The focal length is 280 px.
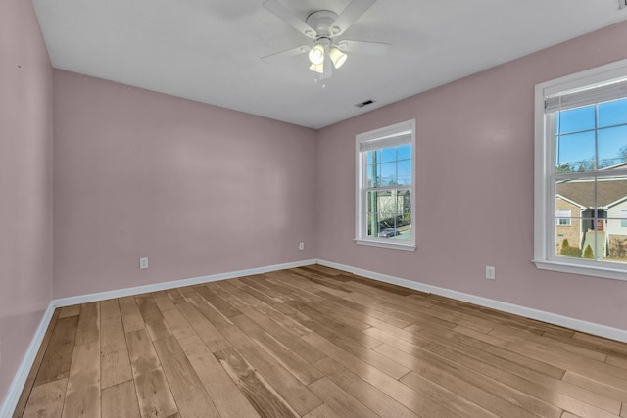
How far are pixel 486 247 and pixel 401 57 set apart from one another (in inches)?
80.7

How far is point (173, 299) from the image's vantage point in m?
3.07

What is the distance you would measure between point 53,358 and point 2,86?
1.73m

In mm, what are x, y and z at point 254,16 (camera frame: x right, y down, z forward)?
(-437, -1421, 2031)

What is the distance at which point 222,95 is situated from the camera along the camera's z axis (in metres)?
3.47

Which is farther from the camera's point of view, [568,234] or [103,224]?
[103,224]

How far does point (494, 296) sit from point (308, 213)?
2955 mm

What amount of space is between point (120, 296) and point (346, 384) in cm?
281

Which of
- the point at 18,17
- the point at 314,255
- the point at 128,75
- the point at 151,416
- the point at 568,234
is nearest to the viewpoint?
the point at 151,416

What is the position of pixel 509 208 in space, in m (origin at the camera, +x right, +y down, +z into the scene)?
(1.88, -0.01, 2.64)

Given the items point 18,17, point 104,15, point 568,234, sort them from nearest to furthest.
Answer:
point 18,17 < point 104,15 < point 568,234

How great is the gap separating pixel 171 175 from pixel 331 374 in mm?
2975

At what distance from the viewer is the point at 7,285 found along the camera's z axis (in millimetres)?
1433

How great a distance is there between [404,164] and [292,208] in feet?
6.34

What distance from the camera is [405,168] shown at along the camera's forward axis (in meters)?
3.70

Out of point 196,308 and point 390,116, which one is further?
point 390,116

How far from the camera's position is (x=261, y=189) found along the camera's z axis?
4.29m

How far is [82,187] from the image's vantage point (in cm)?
292

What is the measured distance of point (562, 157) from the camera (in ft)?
7.95

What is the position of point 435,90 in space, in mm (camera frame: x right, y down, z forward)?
(1422, -1382, 3215)

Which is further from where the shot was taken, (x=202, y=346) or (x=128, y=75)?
(x=128, y=75)

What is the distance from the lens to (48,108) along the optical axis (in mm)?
2582

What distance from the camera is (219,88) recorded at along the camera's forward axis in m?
3.27
